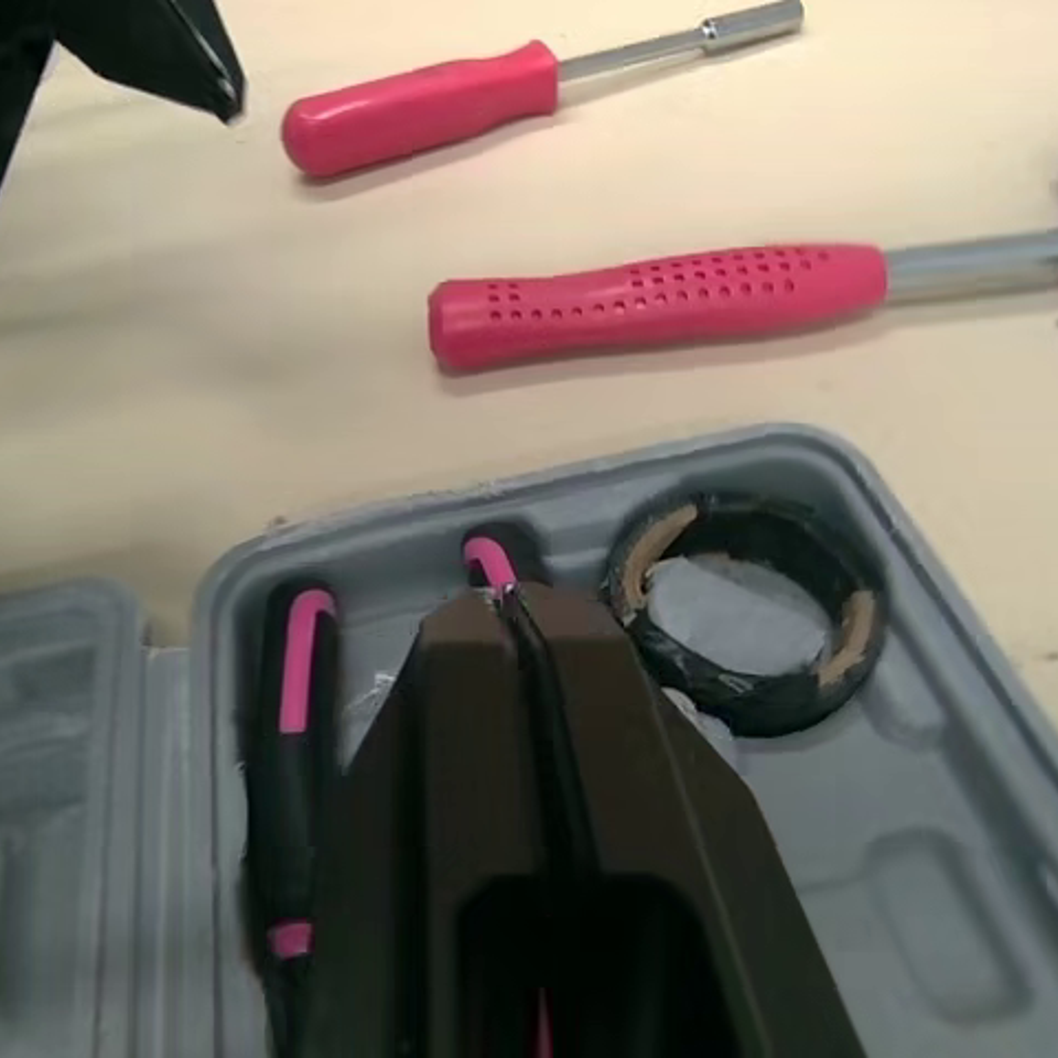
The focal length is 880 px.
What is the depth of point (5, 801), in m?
0.151
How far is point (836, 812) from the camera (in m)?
0.132
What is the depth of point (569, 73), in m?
0.297
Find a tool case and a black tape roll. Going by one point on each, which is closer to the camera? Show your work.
Tool case: pixel (27, 887), depth ~ 14.0 cm
Black tape roll: pixel (772, 534), depth ~ 16.1 cm
Compare the depths: 14.0 < 16.1
Closer: tool case
